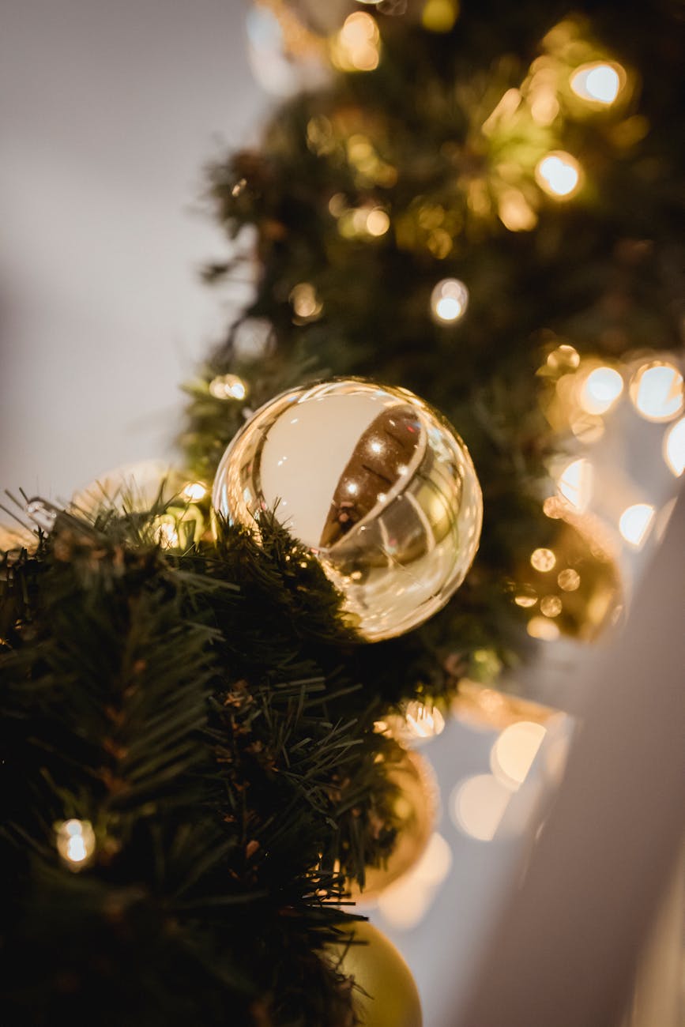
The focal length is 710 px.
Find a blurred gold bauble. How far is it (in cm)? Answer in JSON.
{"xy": [410, 825], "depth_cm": 27.7}
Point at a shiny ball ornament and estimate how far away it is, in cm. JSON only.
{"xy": [360, 496], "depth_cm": 19.6}
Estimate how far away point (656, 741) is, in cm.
25.2
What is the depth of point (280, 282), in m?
0.383
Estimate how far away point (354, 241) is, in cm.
37.5
